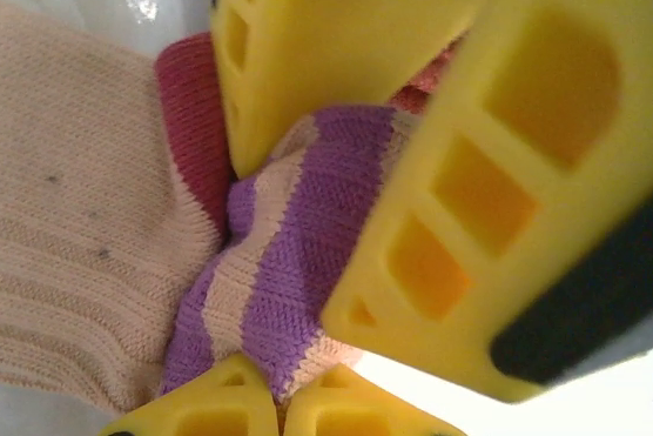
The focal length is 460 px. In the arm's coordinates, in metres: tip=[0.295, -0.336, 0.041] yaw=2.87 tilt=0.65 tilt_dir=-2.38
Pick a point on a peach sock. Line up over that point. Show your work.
Peach sock: at (27, 189)
Going straight down, the gripper lands at: (244, 359)
Offset right in the image ≈ -0.052 m
Offset up in the image ≈ 0.040 m
Image right, in the arm's axes = (cos(yaw), sin(yaw)) = (cos(2.87), sin(2.87)) = (-0.963, 0.268)
Image up, in the arm's axes = (-sin(yaw), cos(yaw)) = (-0.268, -0.963)
Move = offset right * image right + offset up * image up = -0.052 * (-0.963, 0.268) + 0.040 * (-0.268, -0.963) = (0.039, -0.052) m
Goal = tip + move = (0.295, -0.336) + (0.039, -0.052) = (0.334, -0.388) m
Length of the move = sqrt(0.039^2 + (-0.052)^2) = 0.065 m
Lined up to begin with (within 0.02 m)? 0.065 >= 0.02, so no
